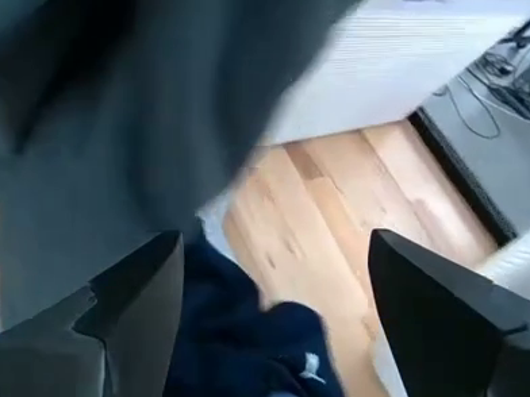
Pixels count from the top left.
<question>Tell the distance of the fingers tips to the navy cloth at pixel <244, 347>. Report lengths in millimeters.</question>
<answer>The fingertips are 198mm from the navy cloth at pixel <244, 347>.</answer>
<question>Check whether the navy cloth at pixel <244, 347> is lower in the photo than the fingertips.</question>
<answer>Yes.</answer>
